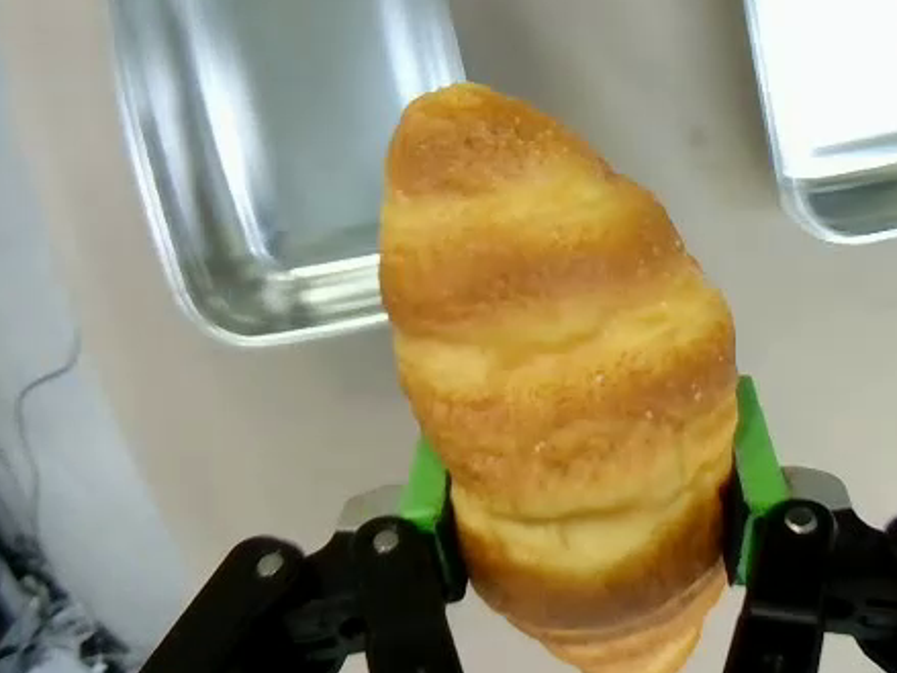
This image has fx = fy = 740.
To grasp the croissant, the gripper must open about two inches.
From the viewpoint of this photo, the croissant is four inches away.
